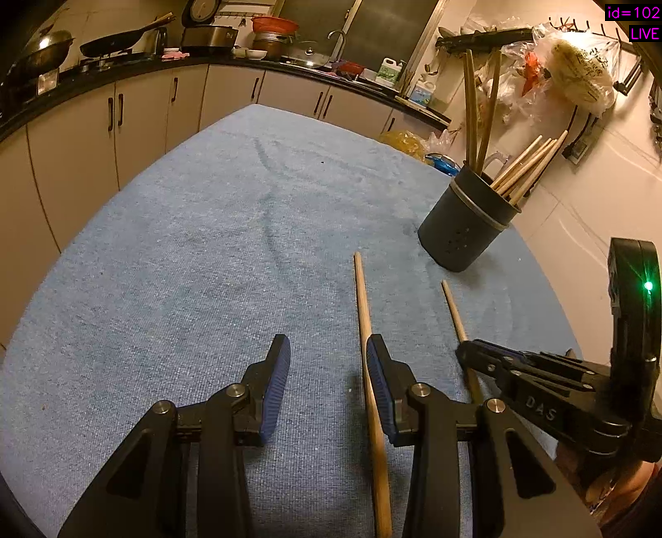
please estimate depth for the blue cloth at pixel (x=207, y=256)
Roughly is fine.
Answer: 16 centimeters
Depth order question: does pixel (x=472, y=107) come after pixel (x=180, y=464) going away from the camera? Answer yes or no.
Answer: yes
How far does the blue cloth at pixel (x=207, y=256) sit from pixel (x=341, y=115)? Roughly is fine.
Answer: 135 centimeters
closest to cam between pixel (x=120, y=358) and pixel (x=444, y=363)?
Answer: pixel (x=120, y=358)
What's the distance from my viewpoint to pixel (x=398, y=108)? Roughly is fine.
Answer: 113 centimeters
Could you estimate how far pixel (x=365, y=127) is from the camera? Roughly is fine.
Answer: 123 centimeters
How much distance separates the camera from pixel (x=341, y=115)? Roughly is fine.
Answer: 119 centimeters
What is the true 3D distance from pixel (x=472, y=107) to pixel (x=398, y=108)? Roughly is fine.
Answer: 125 centimeters
